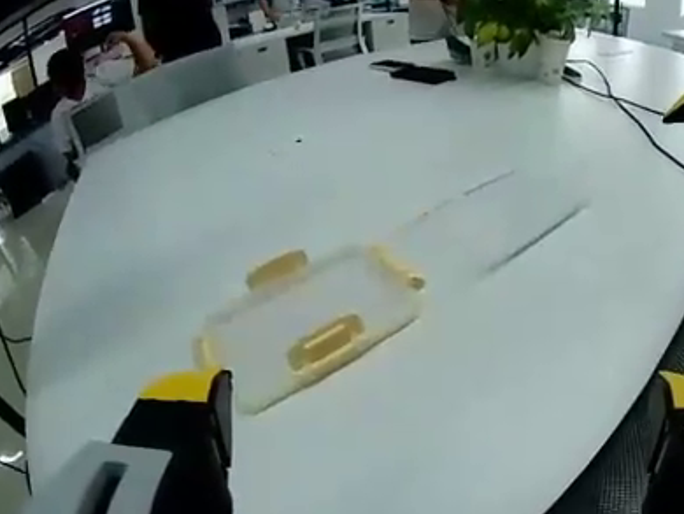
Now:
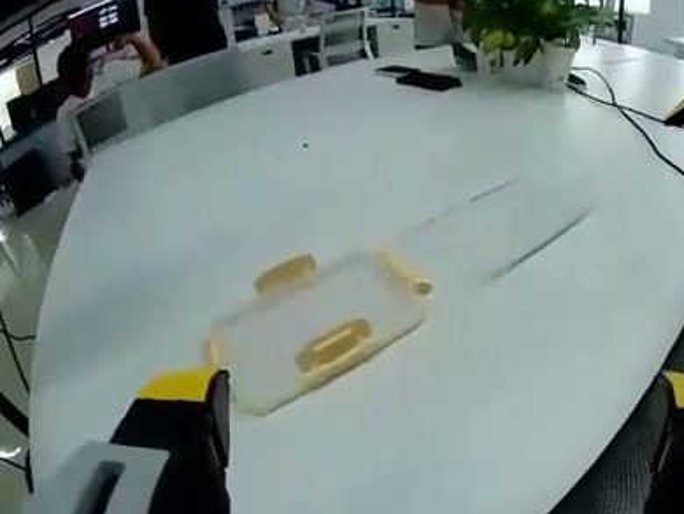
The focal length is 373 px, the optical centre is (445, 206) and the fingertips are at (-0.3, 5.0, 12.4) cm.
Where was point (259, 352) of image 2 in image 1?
[253, 348]
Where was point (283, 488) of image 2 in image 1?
[276, 484]
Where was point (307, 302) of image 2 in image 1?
[301, 297]
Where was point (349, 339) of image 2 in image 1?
[342, 335]
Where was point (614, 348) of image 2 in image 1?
[611, 341]
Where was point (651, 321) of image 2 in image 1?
[649, 315]
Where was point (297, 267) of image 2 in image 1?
[288, 263]
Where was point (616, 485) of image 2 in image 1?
[615, 481]
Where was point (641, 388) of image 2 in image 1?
[639, 383]
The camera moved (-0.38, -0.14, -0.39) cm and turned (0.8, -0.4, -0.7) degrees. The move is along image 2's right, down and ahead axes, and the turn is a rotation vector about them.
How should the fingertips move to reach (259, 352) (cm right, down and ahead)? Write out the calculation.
In image 1: (253, 348)
Lens distortion: too large to triangulate
Depth by eye ≈ 25.4 cm
Right of the camera ≈ -14.8 cm
Down from the camera ≈ 11.7 cm
From the fingertips = (right, down, depth) - fingertips = (-14.8, 11.7, 25.4) - (-0.3, 5.0, 12.4) = (-14.5, 6.7, 13.0) cm
Is that point where the fingertips would close? no
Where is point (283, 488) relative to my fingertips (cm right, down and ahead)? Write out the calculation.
In image 1: (276, 484)
Lens distortion: too large to triangulate
Depth by eye ≈ 16.4 cm
Right of the camera ≈ -10.0 cm
Down from the camera ≈ 17.5 cm
From the fingertips = (right, down, depth) - fingertips = (-10.0, 17.5, 16.4) - (-0.3, 5.0, 12.4) = (-9.7, 12.5, 4.0) cm
Is that point where the fingertips would close? no
